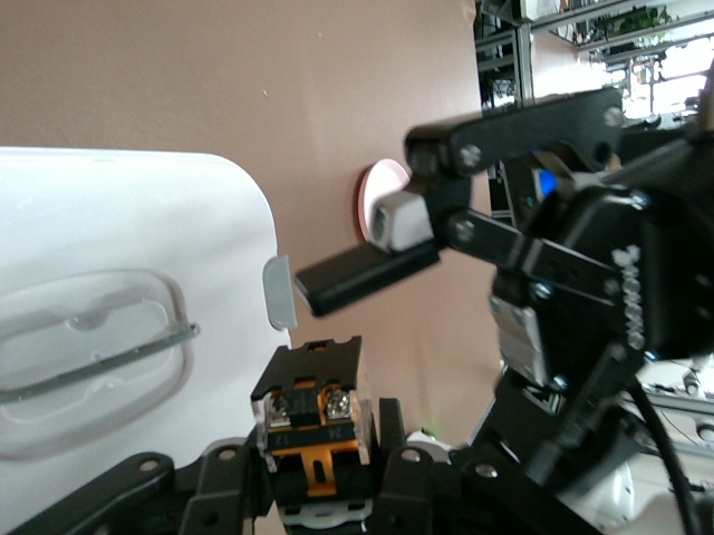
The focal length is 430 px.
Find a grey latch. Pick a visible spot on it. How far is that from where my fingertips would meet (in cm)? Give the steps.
Where the fingertips would meet: at (333, 435), depth ~ 16.4 cm
Grey latch: at (277, 292), depth ~ 36.6 cm
Forward = object depth - fingertip depth = 36.6 - 16.4 = 20.2 cm
Right of the fingertips ~ -6.0 cm
Down from the fingertips ~ -4.5 cm
Total distance = sqrt(forward**2 + right**2 + down**2) = sqrt(20.2**2 + (-6.0)**2 + (-4.5)**2) = 21.5 cm
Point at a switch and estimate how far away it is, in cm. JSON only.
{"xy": [310, 415], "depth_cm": 11.2}
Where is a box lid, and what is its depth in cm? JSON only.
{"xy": [112, 244], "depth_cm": 26.0}
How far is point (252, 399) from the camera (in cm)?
11.5
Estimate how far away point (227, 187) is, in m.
0.33
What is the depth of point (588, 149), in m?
0.14
